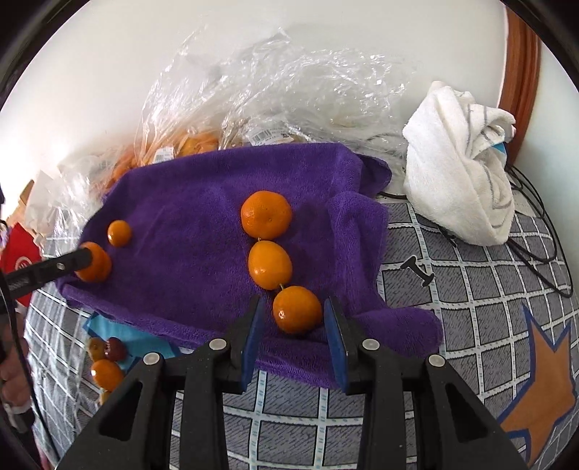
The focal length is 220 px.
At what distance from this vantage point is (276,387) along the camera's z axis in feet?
0.42

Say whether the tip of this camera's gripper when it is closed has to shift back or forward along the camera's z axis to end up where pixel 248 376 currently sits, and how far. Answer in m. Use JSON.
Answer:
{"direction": "back", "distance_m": 0.060}

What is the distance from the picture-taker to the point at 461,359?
0.11 m

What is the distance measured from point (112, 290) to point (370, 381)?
0.846 ft

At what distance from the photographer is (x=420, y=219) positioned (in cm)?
18.9

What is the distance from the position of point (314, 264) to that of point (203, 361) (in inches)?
4.91

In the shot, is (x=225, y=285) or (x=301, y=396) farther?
(x=225, y=285)

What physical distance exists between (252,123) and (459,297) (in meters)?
0.30

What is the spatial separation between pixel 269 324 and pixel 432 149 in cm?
20.9

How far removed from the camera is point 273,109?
0.26 metres

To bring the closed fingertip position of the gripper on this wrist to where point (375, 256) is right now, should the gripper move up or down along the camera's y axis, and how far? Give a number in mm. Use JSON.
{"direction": "up", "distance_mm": 29}

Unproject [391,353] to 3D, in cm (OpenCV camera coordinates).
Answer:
(3.5, 3.9, 6.8)

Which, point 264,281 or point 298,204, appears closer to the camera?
point 264,281

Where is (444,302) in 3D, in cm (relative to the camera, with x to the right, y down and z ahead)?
(11.7, 4.3, 14.0)

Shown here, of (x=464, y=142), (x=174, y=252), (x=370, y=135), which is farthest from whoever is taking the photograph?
(x=370, y=135)

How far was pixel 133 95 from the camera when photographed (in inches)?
10.92

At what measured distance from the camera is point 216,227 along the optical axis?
0.701 ft

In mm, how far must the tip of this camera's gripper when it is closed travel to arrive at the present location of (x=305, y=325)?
14

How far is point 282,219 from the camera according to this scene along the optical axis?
0.578ft

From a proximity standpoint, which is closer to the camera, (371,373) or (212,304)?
(371,373)

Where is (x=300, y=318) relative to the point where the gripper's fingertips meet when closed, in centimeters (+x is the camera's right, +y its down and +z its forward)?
(0.3, 0.7, 0.1)

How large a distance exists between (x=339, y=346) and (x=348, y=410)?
81 millimetres

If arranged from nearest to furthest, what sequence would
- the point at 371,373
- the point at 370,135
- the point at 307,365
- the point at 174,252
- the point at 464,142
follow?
1. the point at 371,373
2. the point at 307,365
3. the point at 464,142
4. the point at 174,252
5. the point at 370,135

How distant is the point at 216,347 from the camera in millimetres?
72

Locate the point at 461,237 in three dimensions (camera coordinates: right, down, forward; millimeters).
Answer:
(150, -8, 159)

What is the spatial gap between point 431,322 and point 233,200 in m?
0.21

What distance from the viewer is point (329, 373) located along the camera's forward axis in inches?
4.37
